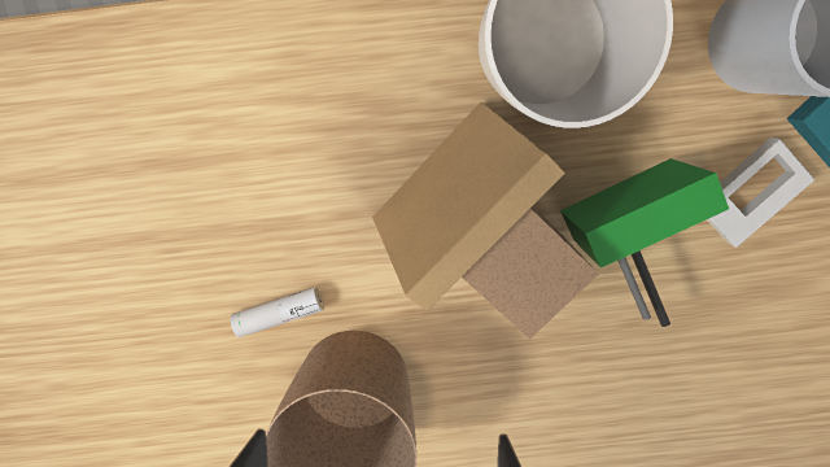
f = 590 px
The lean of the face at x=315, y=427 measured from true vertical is 5°.
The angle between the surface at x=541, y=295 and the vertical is 90°.
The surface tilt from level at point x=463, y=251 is 19°.
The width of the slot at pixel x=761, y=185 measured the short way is 0.8 inches.
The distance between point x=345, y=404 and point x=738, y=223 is 12.3 inches.
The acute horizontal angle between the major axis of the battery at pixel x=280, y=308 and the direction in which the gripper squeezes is 20°.
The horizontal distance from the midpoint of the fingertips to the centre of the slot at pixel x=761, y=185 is 9.7 inches.
